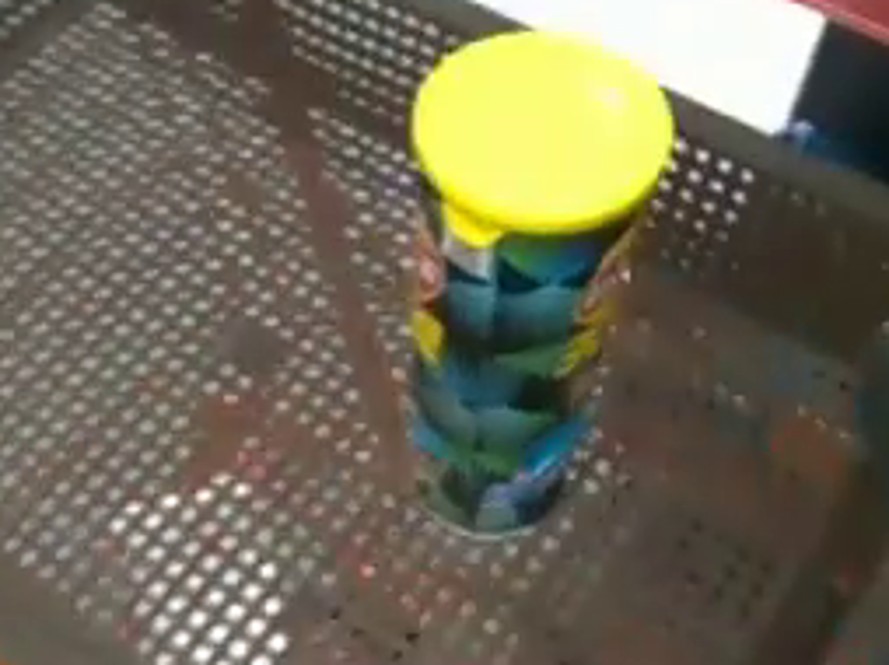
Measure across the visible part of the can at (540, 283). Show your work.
Actual span ≈ 6.4 cm
Opposite edges: (419, 282), (625, 284)
Span in pixels = √((625 − 419)² + (284 − 282)²) = 206 px
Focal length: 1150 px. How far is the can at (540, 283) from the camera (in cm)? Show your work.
Distance from the camera = focal length × actual span ÷ span in pixels = 1150 × 6.4 ÷ 206 = 35.7 cm
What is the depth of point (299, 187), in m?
0.566
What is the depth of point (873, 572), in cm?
40.1
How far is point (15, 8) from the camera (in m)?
0.597
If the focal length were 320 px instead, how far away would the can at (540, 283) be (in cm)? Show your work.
Distance from the camera = focal length × actual span ÷ span in pixels = 320 × 6.4 ÷ 206 = 9.9 cm
